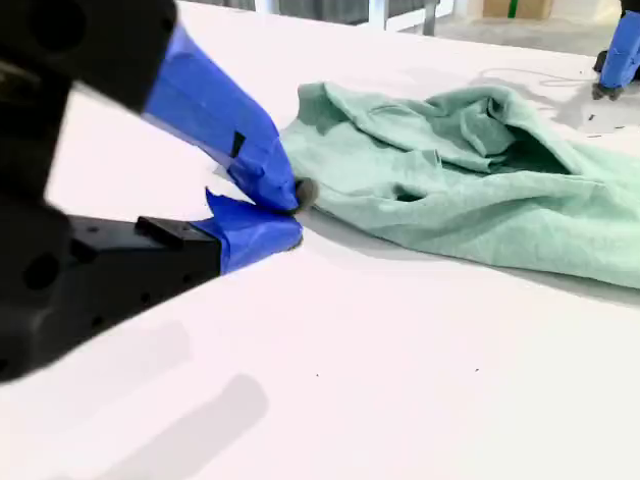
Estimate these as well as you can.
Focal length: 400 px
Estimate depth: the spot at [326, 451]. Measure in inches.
3.7 in
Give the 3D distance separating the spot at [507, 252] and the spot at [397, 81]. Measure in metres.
0.225 m
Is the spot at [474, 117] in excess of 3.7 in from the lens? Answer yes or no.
yes
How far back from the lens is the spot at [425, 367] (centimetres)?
11.0 cm
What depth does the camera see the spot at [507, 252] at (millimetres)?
140 mm
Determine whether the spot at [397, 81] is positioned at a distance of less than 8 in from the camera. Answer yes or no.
no
